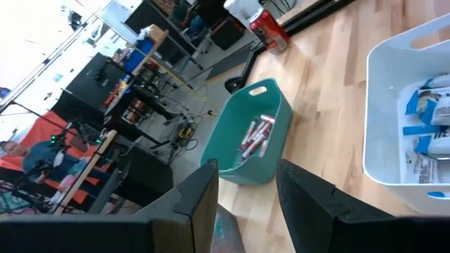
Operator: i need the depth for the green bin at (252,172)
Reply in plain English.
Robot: The camera is separated from the green bin at (252,172) by 36.9 cm.
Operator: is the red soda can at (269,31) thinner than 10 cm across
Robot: yes
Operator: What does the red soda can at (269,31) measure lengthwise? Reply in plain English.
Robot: The longest visible dimension of the red soda can at (269,31) is 12.7 cm.
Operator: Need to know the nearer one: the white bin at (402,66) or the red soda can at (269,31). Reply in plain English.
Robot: Between the white bin at (402,66) and the red soda can at (269,31), the one closer to the camera is the white bin.
